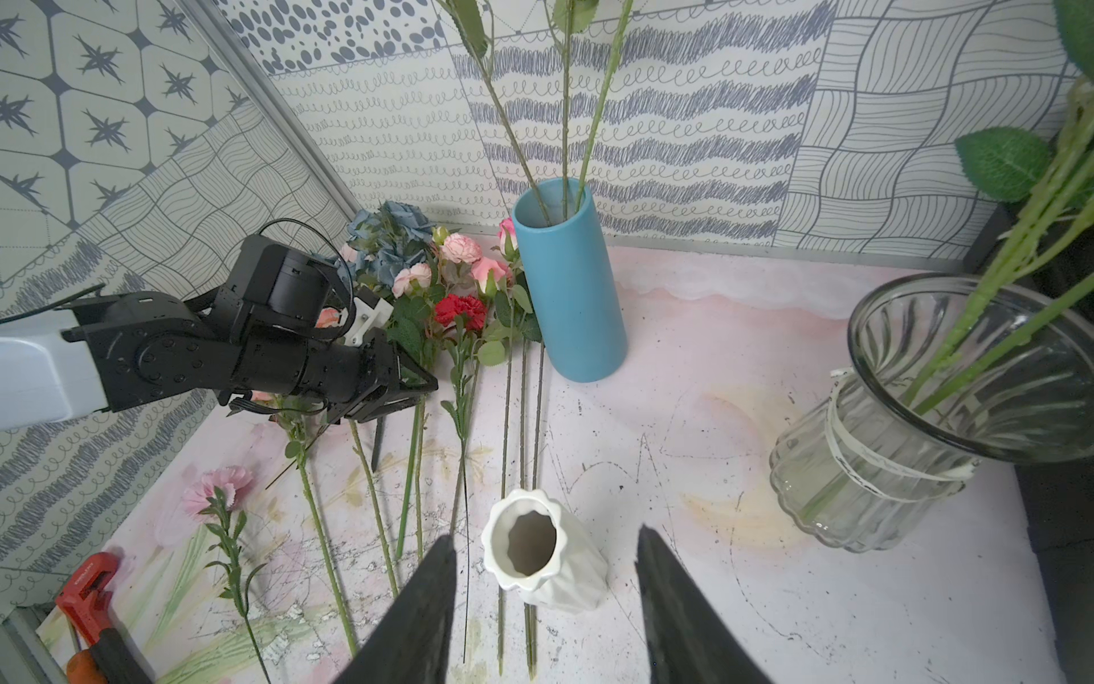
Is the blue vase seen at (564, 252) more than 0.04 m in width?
Yes

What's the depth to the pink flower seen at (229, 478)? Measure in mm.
488

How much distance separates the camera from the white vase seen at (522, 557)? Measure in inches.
9.6

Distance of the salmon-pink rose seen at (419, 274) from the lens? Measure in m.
0.552

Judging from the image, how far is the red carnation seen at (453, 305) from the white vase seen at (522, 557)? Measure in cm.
33.1

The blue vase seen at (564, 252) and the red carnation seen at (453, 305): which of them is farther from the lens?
red carnation

